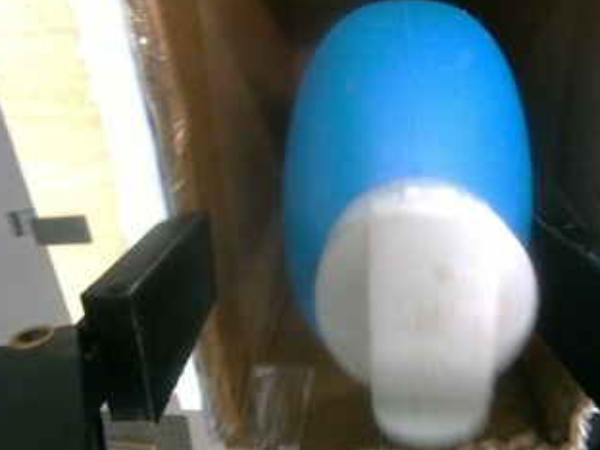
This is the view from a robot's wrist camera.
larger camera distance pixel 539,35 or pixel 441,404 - pixel 539,35
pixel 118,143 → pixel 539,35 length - 24.6 cm
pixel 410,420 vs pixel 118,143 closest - pixel 410,420
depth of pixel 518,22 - 12.8 cm
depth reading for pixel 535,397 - 11.2 cm
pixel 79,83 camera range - 27.7 cm
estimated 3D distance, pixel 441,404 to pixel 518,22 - 12.3 cm
